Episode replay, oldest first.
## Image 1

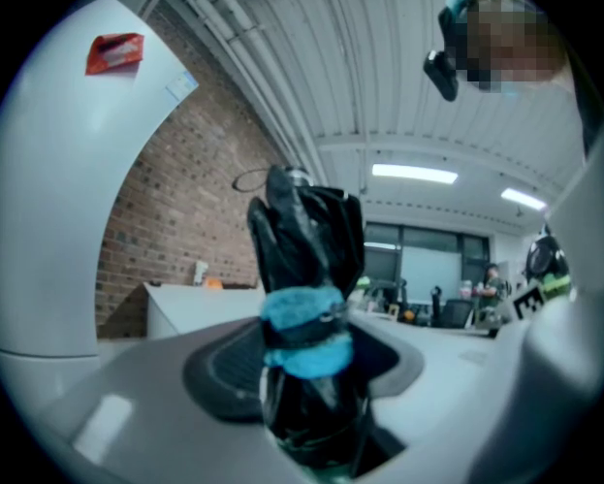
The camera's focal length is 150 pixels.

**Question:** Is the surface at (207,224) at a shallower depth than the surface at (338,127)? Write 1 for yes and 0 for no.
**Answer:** 1

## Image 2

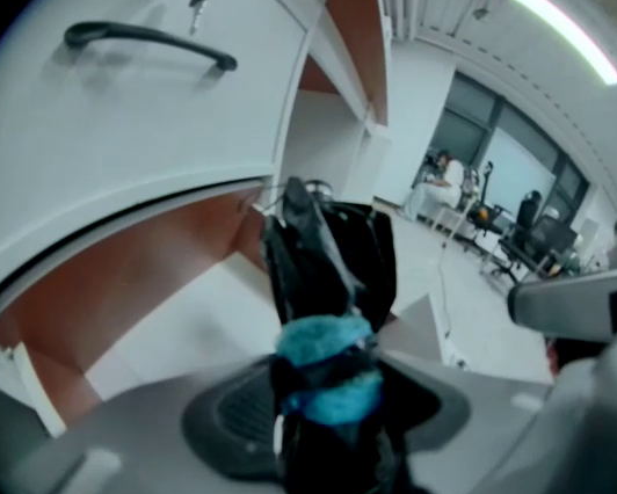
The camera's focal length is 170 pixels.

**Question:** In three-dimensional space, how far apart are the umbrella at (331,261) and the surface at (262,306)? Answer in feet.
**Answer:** 0.7

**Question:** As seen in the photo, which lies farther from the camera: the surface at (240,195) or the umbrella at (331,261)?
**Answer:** surface at (240,195)

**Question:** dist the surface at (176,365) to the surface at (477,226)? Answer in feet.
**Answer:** 9.6

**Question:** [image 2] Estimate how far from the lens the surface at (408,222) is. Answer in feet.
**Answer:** 6.8

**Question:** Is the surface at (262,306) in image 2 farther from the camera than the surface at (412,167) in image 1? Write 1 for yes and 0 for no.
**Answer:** 0

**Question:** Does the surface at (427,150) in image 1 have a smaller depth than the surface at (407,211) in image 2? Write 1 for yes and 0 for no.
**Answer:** 1

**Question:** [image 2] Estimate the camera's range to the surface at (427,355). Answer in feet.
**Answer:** 0.4

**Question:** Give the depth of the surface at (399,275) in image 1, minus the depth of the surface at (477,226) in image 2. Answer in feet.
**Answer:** 3.4

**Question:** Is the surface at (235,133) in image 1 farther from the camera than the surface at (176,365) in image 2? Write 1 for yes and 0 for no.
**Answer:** 1

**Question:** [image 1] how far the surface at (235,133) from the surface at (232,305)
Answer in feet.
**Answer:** 4.6

